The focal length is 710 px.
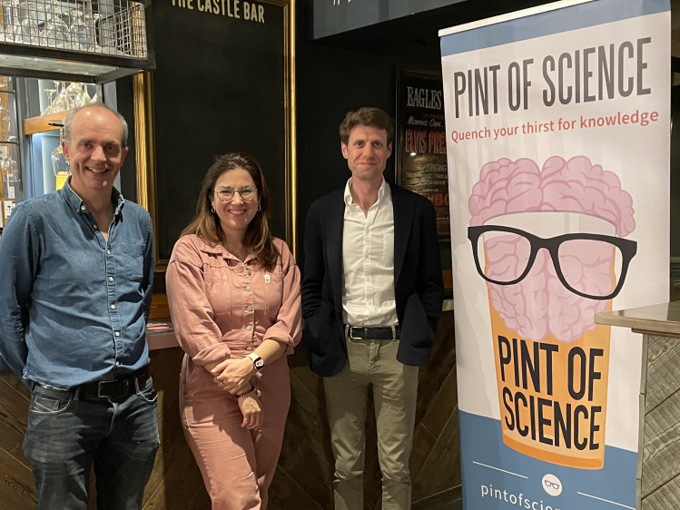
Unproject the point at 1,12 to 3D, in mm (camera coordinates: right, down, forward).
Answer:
(-1267, -909, 2632)

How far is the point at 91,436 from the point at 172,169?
5.32 ft

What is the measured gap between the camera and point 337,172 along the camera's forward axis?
4.14 m

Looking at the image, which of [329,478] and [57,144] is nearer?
[329,478]

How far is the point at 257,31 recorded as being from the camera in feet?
12.2

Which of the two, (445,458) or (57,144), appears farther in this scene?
(57,144)

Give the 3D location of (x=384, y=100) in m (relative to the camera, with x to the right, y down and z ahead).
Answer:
(0.27, -0.95, 4.36)

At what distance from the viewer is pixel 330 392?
9.42 ft

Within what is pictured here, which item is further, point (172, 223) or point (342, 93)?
point (342, 93)

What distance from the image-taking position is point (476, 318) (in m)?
2.71

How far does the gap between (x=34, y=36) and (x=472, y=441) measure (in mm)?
2237

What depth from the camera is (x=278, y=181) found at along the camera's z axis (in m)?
3.80

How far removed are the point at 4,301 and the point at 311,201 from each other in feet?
7.30

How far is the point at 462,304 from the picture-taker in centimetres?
275

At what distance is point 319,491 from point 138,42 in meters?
2.12

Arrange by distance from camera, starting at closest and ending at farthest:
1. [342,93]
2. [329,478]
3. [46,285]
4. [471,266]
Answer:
1. [46,285]
2. [471,266]
3. [329,478]
4. [342,93]

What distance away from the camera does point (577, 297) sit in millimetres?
2426

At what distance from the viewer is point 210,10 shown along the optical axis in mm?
3518

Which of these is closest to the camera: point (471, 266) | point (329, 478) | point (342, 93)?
point (471, 266)

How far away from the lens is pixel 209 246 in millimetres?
2467

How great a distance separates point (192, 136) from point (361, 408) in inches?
61.8

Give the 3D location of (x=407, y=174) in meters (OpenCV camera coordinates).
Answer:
(0.43, -0.51, 4.51)

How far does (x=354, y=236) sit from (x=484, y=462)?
999 mm
